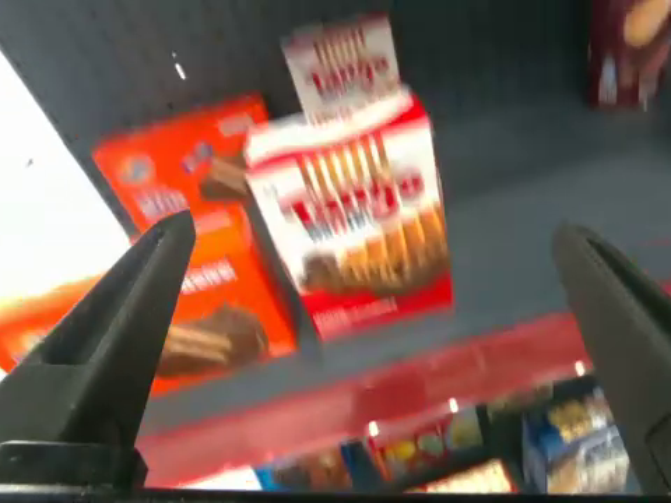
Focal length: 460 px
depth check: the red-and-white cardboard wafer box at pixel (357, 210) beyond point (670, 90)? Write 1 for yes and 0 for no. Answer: 0
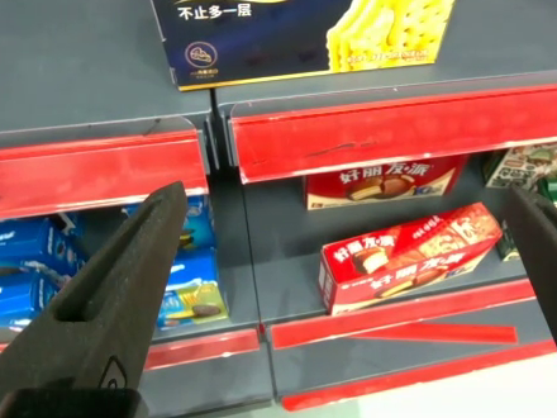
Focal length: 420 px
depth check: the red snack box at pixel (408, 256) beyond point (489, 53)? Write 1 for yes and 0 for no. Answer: 1
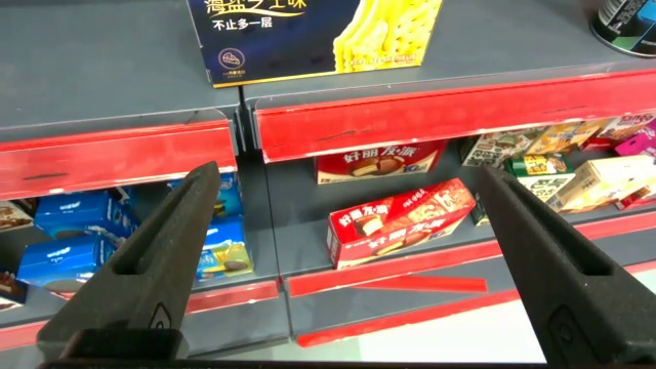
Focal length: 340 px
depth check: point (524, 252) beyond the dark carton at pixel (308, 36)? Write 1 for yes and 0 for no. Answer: 0
